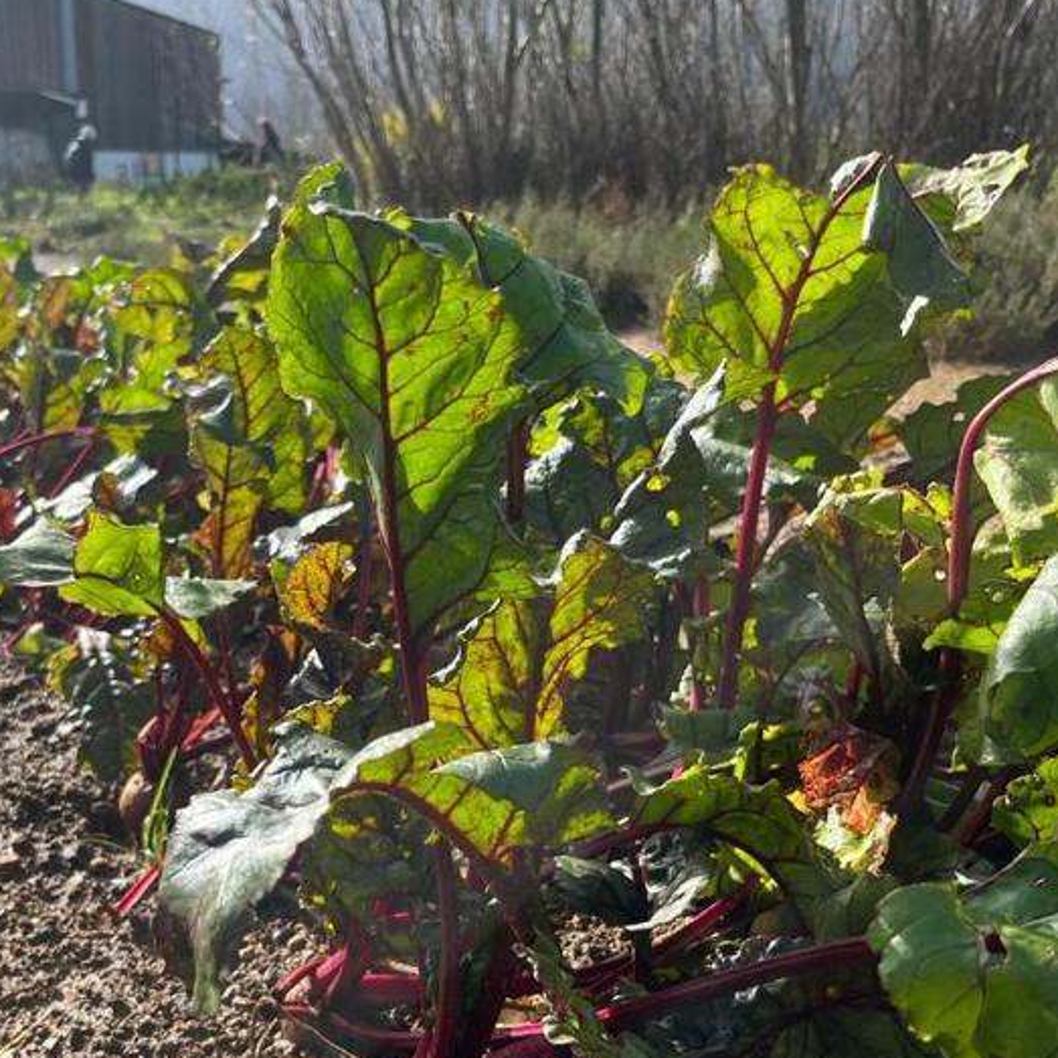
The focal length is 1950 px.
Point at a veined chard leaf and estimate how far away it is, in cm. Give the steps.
Pixel: (401, 383)
Edge pixels: (324, 168), (474, 589)
Size in pixels = √((474 - 324)² + (589 - 168)²) = 447 px
Real size ≈ 20.7 cm
Distance from the camera = focal length · real size / size in pixels = 1950 · 20.7 / 447 = 90.3 cm
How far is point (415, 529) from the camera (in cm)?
91.1
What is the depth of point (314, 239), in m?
0.896
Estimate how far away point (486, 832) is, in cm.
89.3
